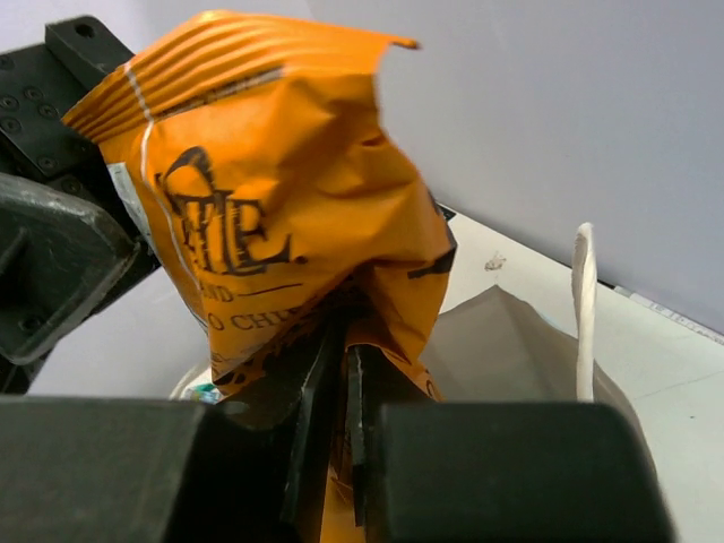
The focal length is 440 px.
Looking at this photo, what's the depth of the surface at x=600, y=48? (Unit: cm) 34.3 centimeters or so.
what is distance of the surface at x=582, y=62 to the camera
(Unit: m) Estimated at 0.367 meters.
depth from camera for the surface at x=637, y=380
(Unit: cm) 44.6 centimeters.
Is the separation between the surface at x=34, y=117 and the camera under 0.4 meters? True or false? True.
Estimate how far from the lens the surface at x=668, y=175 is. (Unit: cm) Roughly 37.1 centimeters.
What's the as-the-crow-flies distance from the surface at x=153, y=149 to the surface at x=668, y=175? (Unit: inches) That's roughly 16.2 inches.
